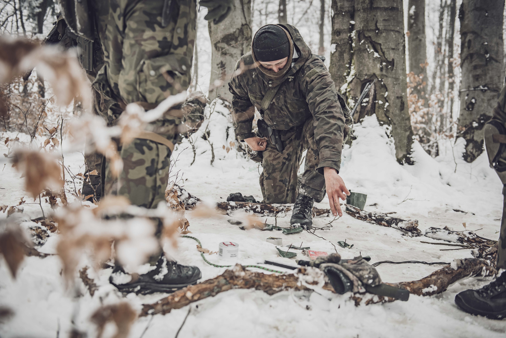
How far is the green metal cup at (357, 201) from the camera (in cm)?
302.3
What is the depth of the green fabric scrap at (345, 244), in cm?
199.5
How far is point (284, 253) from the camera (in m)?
1.672
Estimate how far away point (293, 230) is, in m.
2.197
